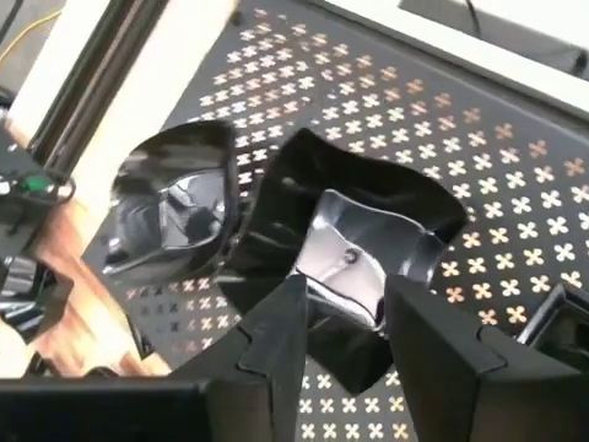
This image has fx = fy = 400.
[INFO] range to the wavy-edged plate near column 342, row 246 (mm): 168
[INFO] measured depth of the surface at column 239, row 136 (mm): 236
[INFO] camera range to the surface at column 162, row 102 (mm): 460
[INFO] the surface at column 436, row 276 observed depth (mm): 176
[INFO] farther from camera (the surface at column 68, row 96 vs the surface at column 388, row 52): surface at column 68, row 96
